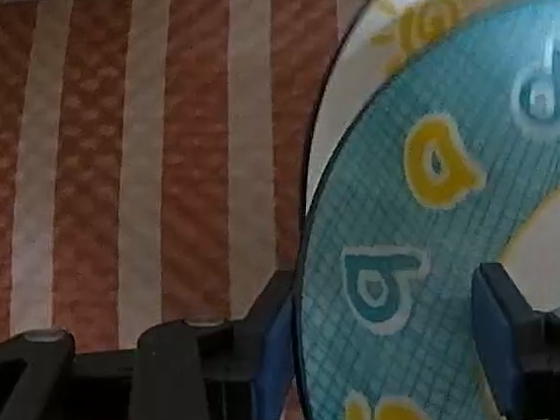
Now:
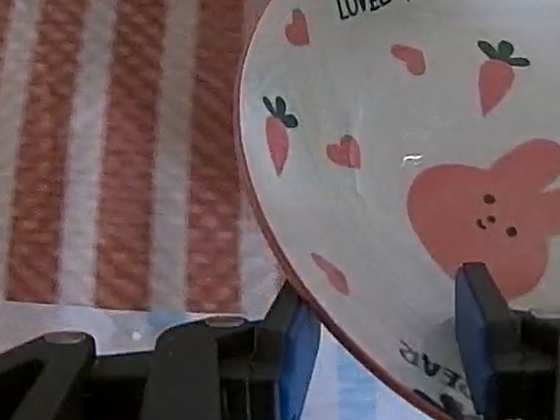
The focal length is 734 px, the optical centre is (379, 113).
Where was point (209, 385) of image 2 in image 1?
on the gripper
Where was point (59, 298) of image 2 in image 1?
out of view
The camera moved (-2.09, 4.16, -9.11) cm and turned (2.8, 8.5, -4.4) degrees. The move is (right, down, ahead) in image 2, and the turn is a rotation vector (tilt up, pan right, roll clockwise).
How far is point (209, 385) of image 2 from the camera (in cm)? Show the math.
Match in image 1: it moves with the camera, so can't triangulate
Estimated depth: about 8.2 cm
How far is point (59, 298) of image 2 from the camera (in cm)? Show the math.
Match in image 1: out of view, so can't triangulate
Estimated depth: about 23.5 cm
